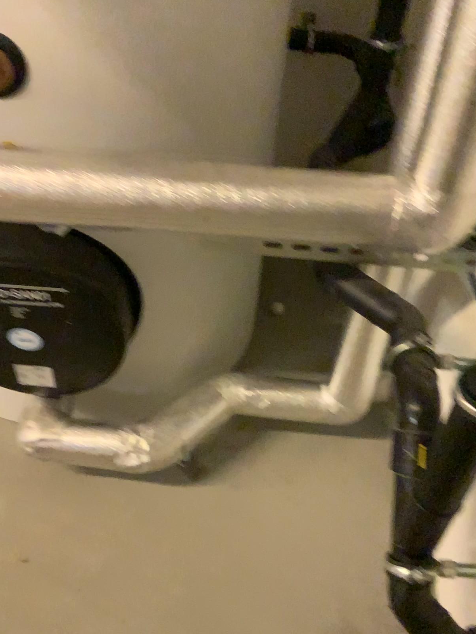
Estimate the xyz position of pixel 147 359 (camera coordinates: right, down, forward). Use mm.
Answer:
(-217, 102, 1521)

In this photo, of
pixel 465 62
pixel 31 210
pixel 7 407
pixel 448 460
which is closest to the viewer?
pixel 465 62

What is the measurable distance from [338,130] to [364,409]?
698 millimetres

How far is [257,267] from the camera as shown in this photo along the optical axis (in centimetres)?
181

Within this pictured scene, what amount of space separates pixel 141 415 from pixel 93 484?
0.20m

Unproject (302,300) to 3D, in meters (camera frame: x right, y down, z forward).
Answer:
(0.20, -0.05, 2.02)

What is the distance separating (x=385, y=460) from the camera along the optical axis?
1.59 meters

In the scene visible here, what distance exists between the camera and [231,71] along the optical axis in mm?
1154

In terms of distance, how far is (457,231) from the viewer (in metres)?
0.95

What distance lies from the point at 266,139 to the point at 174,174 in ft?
1.56

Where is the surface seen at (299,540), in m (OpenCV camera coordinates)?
(0.14, 0.50, 1.40)

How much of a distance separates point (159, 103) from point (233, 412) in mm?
741

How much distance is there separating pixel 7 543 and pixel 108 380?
416 mm

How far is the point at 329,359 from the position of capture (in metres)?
1.81

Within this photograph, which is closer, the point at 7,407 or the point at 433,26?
the point at 433,26

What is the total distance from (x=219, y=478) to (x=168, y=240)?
0.58 metres

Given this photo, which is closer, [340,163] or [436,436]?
[436,436]

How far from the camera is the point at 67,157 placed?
0.96m

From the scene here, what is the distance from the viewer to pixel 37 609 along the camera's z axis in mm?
1248

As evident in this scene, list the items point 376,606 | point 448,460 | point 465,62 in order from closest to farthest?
point 465,62
point 448,460
point 376,606

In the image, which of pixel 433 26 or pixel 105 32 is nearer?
pixel 433 26

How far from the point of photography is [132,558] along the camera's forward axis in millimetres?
1340

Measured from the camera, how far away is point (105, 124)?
42.8 inches
